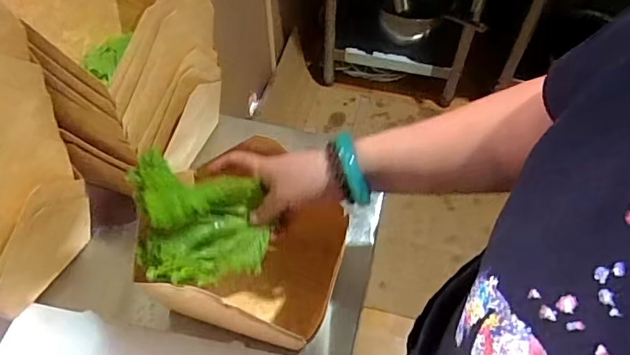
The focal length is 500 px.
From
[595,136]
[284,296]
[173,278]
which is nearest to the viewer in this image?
[595,136]

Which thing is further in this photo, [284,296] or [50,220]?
[284,296]

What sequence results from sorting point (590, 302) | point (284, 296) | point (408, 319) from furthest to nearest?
point (408, 319) > point (284, 296) > point (590, 302)

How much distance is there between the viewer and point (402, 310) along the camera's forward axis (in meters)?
1.43

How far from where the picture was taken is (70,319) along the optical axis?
1.783 feet

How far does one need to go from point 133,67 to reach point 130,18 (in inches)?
7.82

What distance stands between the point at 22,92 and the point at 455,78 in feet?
4.75

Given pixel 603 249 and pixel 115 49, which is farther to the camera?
pixel 115 49

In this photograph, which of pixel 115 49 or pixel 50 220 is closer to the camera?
pixel 50 220

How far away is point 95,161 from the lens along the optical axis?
54.9 cm

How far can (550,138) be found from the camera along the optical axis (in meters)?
0.27

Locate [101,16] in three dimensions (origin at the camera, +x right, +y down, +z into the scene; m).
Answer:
(-0.270, -0.203, 0.634)

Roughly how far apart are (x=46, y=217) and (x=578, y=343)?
46.9 cm

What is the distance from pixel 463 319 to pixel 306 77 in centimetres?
172.2

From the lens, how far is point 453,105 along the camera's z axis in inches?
69.92

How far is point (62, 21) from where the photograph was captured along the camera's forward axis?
0.59m

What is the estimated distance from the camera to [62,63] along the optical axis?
1.520 ft

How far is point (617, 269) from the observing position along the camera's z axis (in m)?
0.22

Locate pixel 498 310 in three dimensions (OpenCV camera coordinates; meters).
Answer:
(0.097, 0.070, 0.264)

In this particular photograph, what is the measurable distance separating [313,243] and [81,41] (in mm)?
376

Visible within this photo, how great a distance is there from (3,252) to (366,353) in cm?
101.6

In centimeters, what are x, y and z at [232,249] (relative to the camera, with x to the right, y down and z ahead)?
(-7.9, 6.9, 47.7)

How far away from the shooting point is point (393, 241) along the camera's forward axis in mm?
1414
